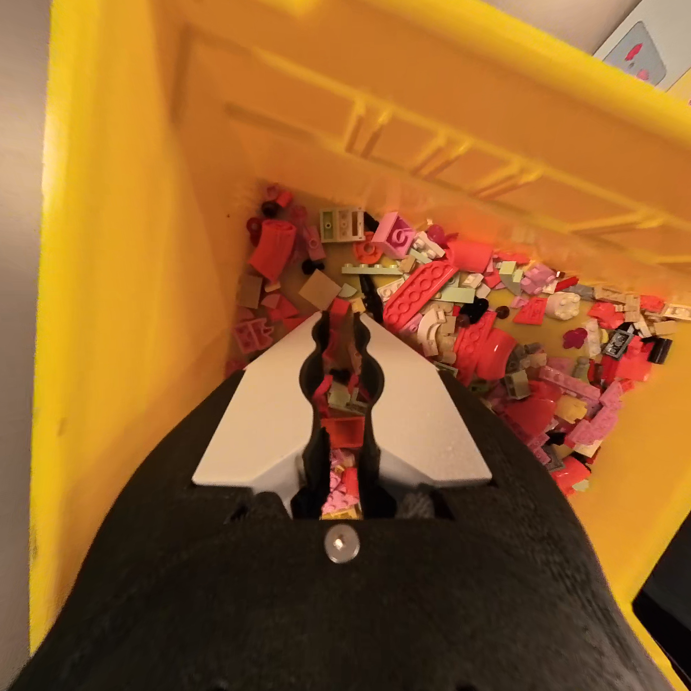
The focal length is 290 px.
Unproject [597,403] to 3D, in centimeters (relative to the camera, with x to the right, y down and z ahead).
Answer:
(16.8, 3.9, 19.3)

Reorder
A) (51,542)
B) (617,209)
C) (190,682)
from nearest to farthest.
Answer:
1. (190,682)
2. (51,542)
3. (617,209)

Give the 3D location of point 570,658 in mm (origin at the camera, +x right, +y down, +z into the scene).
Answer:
(30, 42, 39)

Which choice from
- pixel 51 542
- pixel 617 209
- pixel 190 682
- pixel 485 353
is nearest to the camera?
pixel 190 682

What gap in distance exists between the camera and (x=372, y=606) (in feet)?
0.142

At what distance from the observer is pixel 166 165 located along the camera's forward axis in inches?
2.74

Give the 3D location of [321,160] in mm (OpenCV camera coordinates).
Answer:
(-9, -68, 107)

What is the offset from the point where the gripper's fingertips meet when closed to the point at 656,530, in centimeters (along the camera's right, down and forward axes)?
(18.9, 12.8, 2.4)

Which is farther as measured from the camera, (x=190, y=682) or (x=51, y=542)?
(x=51, y=542)

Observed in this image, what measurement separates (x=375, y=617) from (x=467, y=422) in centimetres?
4.9

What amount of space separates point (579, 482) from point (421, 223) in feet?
0.673

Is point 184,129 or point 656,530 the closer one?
point 184,129

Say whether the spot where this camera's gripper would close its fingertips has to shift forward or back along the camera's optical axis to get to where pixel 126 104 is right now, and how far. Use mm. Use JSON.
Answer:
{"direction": "back", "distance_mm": 99}

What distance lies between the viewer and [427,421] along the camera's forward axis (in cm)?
7.8

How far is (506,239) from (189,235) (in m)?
0.136

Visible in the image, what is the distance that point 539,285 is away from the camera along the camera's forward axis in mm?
162

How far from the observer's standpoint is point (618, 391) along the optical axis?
7.36 inches

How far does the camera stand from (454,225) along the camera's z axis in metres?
0.136

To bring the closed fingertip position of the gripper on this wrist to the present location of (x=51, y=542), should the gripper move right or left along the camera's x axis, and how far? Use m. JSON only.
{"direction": "left", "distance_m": 0.065}

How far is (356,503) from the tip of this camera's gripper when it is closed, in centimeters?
12.2

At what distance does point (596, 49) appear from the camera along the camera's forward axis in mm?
145

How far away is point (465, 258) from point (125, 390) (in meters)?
0.148

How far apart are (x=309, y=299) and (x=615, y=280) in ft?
0.544

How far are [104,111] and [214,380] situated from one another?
115mm

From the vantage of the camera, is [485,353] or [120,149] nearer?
[120,149]

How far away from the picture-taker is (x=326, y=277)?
0.150m

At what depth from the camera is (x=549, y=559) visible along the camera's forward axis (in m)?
0.052
